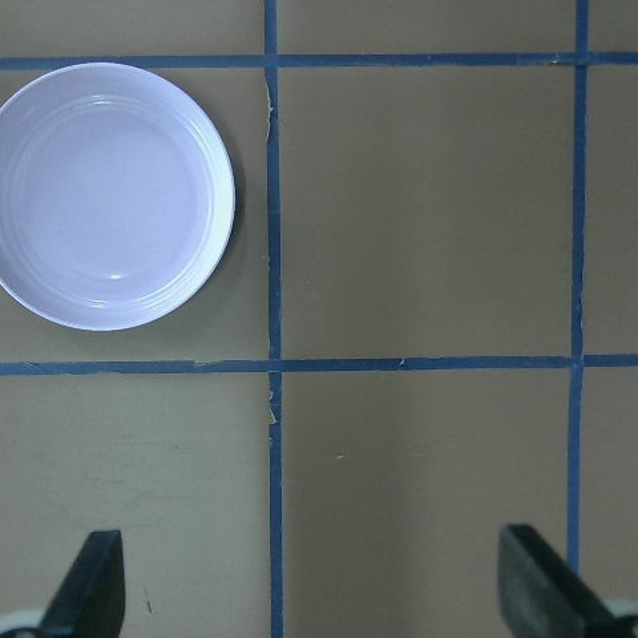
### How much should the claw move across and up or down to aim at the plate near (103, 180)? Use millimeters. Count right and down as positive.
[-139, -131]

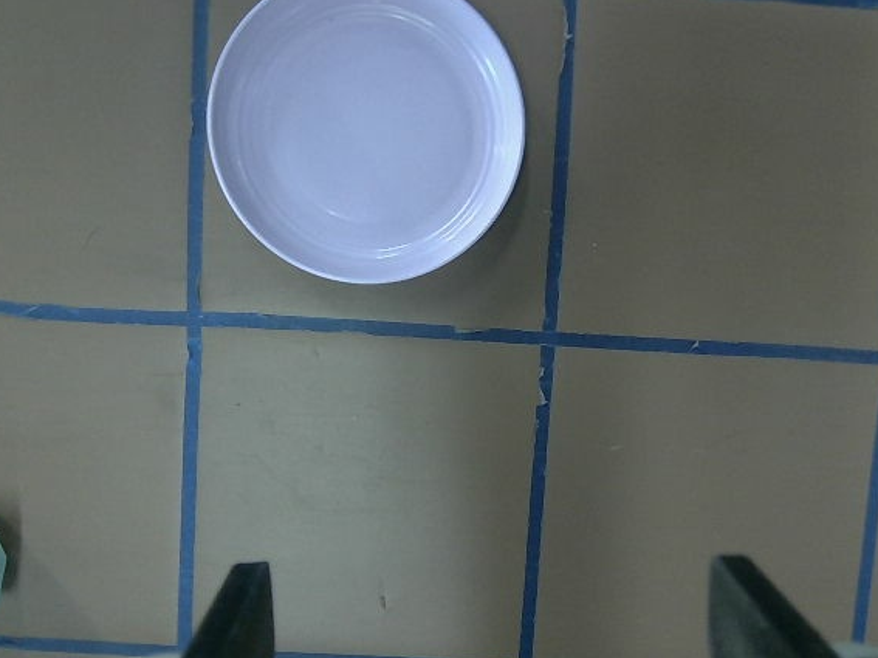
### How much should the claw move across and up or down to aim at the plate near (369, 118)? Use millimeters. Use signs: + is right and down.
[-56, -154]

